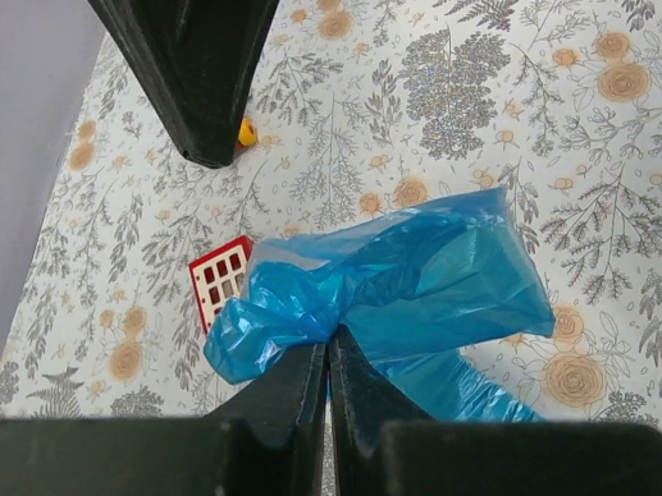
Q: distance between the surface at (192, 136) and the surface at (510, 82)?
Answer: About 40.2cm
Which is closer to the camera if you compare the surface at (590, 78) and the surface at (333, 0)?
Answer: The surface at (590, 78)
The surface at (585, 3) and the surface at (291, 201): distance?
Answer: About 33.5cm
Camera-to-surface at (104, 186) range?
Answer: About 61.0cm
